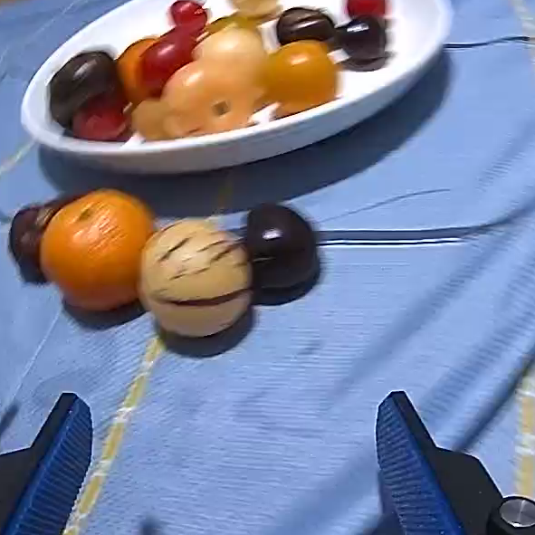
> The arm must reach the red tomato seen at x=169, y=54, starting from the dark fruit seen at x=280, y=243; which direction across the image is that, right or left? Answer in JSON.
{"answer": "left"}
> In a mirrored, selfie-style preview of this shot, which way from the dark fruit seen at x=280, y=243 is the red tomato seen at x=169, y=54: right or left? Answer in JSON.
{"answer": "right"}
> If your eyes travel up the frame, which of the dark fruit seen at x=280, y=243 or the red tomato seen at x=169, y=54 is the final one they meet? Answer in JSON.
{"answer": "the red tomato"}
